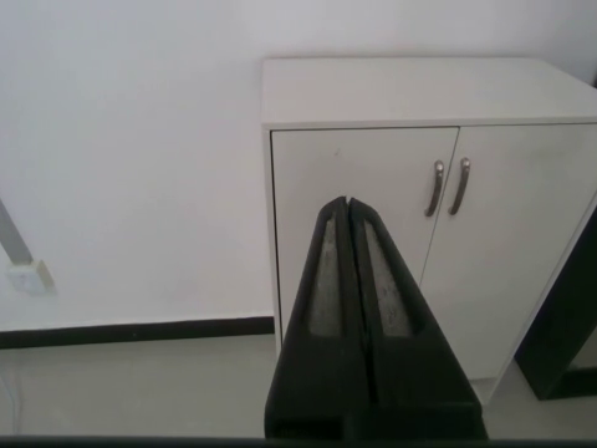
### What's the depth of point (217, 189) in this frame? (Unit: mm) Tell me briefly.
950 millimeters.

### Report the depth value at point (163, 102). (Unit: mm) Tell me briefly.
Estimated at 822 millimeters.

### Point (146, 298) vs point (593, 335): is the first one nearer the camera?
no

